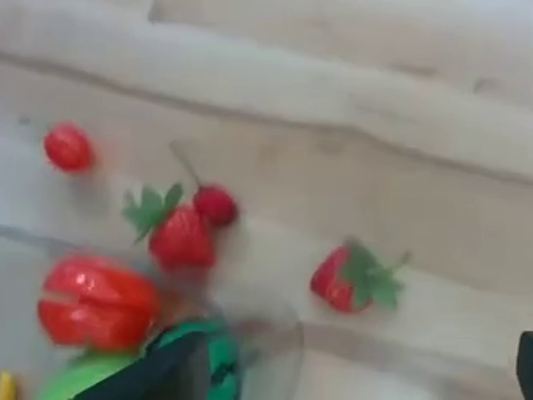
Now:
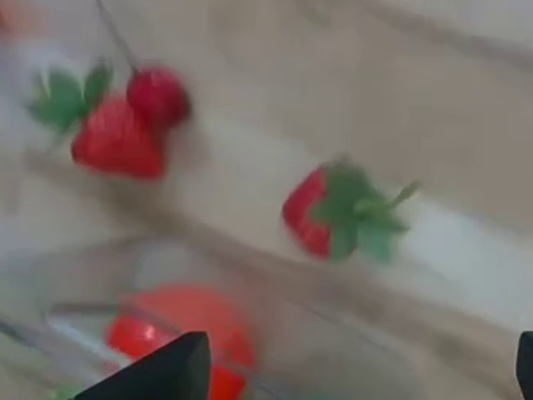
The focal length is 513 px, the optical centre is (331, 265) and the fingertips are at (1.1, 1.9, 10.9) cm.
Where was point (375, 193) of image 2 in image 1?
[380, 263]
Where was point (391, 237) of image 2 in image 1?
[395, 293]
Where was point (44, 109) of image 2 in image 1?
[135, 215]
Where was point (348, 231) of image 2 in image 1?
[365, 289]
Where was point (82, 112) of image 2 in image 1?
[163, 216]
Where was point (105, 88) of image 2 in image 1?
[177, 202]
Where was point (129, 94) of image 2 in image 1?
[196, 204]
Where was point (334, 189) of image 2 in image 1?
[353, 258]
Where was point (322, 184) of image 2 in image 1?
[345, 254]
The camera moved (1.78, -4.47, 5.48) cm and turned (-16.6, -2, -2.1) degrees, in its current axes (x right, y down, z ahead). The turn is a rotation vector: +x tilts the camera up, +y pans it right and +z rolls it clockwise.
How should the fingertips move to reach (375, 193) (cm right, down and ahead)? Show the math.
Same point in image 1: (380, 263)
Lens distortion: small
With the camera's turn undone = (380, 263) rotated by (16.6, 2, 2.1) degrees = (404, 112)
Disparity in y = 112 - 193 = -81 px
Pixels from centre = 112 - 265 = -153 px
Depth = (focal length * move down - pixels from centre * move ahead) / disparity = (513 * (-4.47) - (-153) * 5.48) / (-81) = (-2293.11 - (-838.44)) / (-81) = -1454.67 / (-81) = 18.0 cm
Right of the camera = (x - centre x) * depth / focal length = (375 - 331) * 18.0 / 513 = 1.5 cm
Down from the camera = (y - centre y) * depth / focal length = (193 - 265) * 18.0 / 513 = -2.5 cm
Offset = (right, down, depth) - fingertips = (1.5, -2.5, 18.0) - (1.1, 1.9, 10.9) = (0.4, -4.4, 7.1) cm
Would the fingertips close on that exact spot? no
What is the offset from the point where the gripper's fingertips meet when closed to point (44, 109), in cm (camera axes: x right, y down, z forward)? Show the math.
Same point in image 1: (135, 215)
Lens distortion: small
With the camera's turn undone = (135, 215) rotated by (16.6, 2, 2.1) degrees = (146, 50)
Disparity in x = 146 - 44 = 102 px
Pixels from centre = 146 - 331 = -185 px
Depth = (focal length * move right - pixels from centre * move ahead) / disparity = (513 * 1.78 - (-185) * 5.48) / 102 = (913.14 - (-1013.8)) / 102 = 1926.94 / 102 = 18.9 cm
Right of the camera = (x - centre x) * depth / focal length = (44 - 331) * 18.9 / 513 = -10.6 cm
Down from the camera = (y - centre y) * depth / focal length = (109 - 265) * 18.9 / 513 = -5.7 cm
Offset = (right, down, depth) - fingertips = (-10.6, -5.7, 18.9) - (1.1, 1.9, 10.9) = (-11.7, -7.6, 8.0) cm
Would the fingertips close on that exact spot? no
